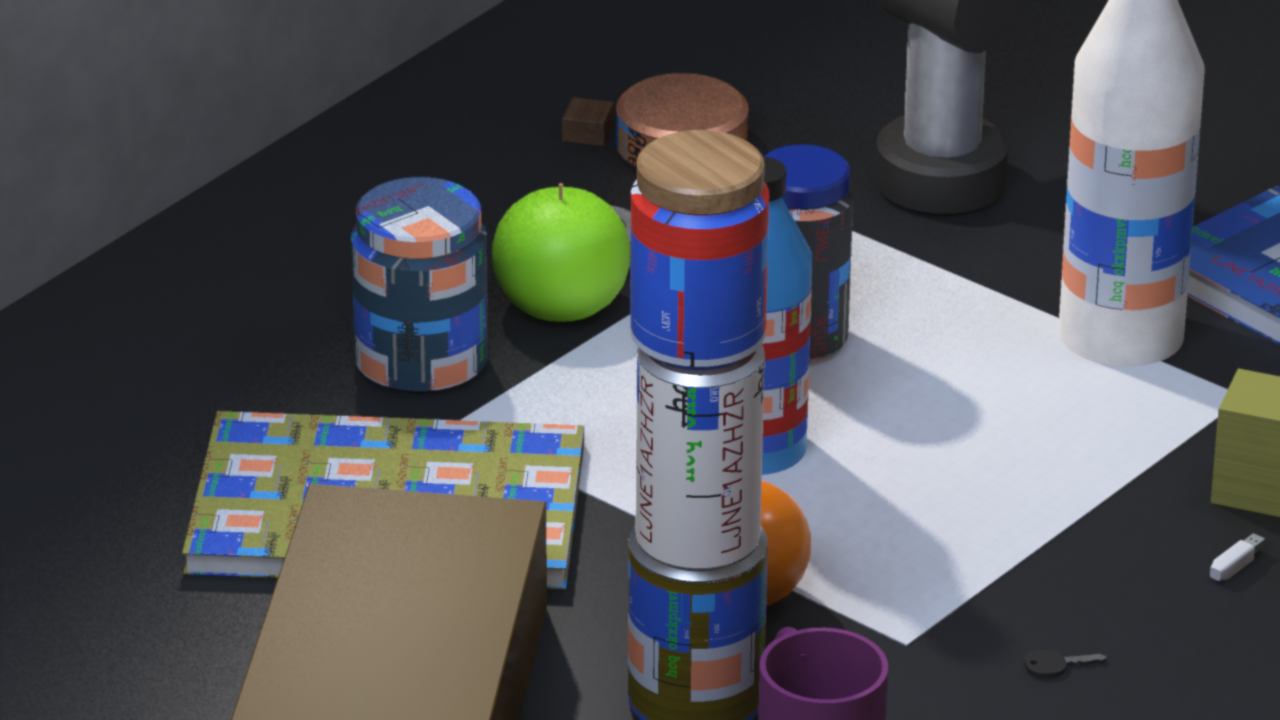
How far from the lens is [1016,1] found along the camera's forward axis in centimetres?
306.4

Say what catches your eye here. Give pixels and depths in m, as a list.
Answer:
- plug (1236,557): 2.773 m

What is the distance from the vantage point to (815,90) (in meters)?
3.249

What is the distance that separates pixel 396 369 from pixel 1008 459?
0.367m

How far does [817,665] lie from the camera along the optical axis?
8.469 ft

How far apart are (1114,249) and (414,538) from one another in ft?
1.640

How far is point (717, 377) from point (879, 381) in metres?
0.438

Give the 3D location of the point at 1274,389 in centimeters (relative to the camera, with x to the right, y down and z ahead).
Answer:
(36.4, 1.7, 282.2)

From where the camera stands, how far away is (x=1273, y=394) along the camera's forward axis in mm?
2818

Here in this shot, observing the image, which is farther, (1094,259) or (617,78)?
(617,78)

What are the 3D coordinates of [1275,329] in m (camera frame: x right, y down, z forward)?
(0.386, -0.019, 2.985)

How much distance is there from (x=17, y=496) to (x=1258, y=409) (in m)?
0.715

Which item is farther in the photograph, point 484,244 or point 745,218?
point 484,244

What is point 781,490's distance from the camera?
2733 mm

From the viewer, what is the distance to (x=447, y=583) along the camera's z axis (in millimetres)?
2638

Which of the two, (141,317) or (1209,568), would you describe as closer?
(1209,568)

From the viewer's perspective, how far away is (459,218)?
2.892 meters

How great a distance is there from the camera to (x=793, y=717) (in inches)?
99.46
